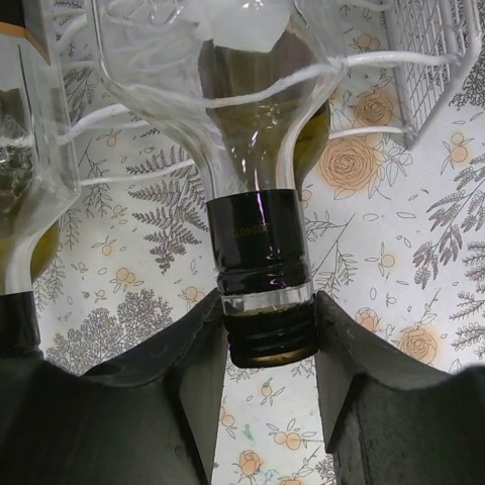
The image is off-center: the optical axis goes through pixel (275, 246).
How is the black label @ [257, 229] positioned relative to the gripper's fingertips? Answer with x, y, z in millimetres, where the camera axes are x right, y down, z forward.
-3, -24, -38

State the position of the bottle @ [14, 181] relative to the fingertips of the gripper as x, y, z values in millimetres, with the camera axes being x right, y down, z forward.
-81, -40, -24

